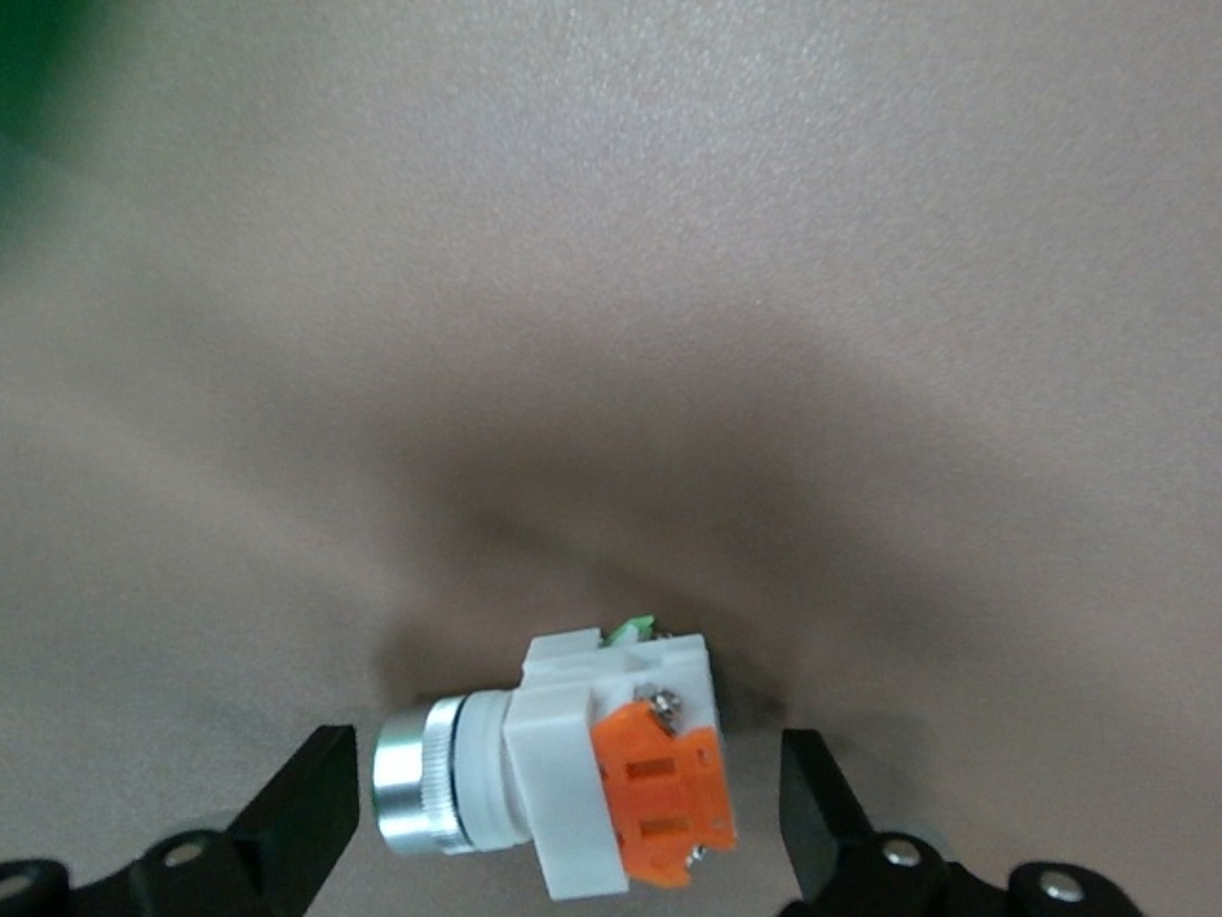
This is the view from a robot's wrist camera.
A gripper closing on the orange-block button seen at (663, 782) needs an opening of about 2 cm.
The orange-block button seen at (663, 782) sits 13 cm from the camera.
